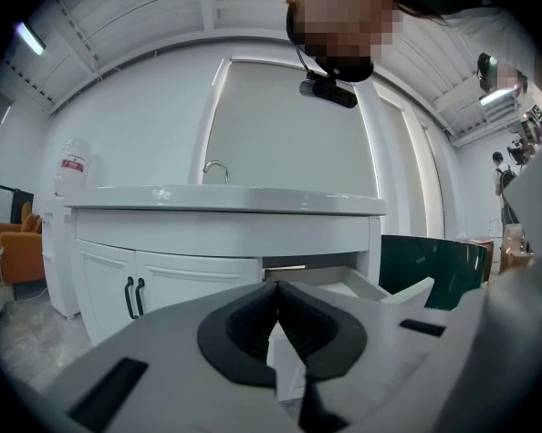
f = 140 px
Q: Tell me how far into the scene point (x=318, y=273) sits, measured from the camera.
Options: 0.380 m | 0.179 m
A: 0.380 m
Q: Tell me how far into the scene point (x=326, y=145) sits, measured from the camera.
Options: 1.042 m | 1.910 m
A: 1.042 m
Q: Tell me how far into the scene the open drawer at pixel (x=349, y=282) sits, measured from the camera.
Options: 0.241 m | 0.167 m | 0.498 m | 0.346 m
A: 0.346 m
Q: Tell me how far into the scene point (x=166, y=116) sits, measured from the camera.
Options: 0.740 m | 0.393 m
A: 0.740 m
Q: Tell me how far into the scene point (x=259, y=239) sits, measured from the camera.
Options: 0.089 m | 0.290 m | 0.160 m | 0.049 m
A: 0.290 m
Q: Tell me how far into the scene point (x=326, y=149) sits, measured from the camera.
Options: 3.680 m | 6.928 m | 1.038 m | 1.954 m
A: 1.038 m
